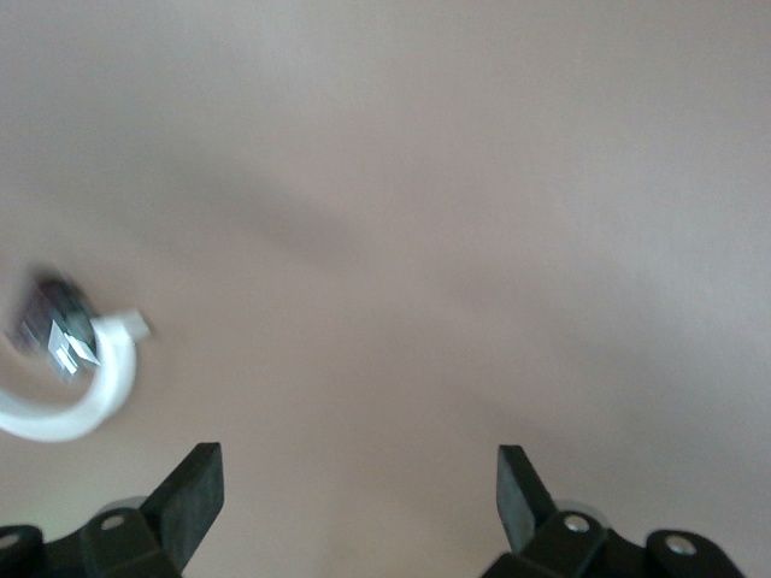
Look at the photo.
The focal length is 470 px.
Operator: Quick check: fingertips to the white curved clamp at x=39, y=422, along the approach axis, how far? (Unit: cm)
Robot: 23.6 centimeters
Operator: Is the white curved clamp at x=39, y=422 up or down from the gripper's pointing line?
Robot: down
